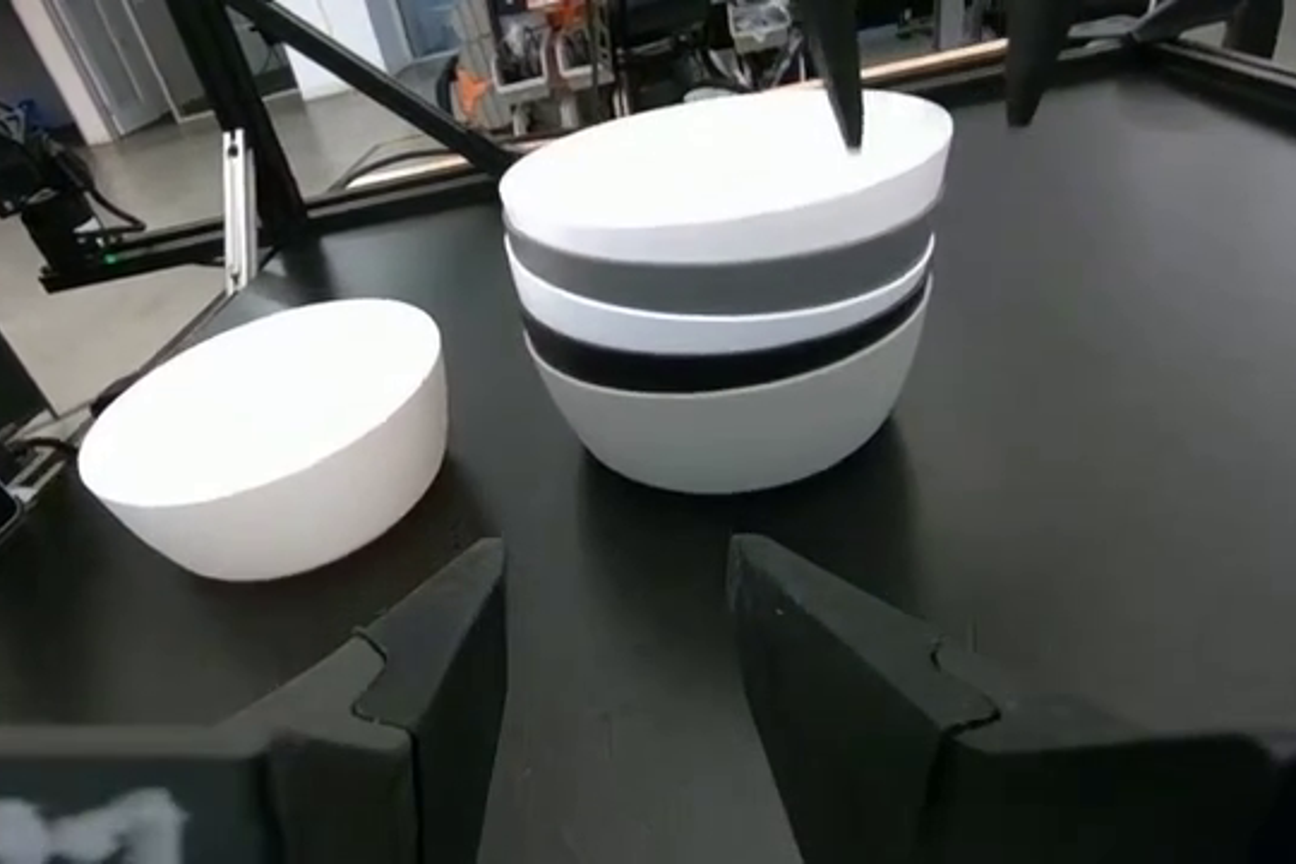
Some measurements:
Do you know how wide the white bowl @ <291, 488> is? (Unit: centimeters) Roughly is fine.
13 centimetres.
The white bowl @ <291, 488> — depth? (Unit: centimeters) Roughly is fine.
28 centimetres.
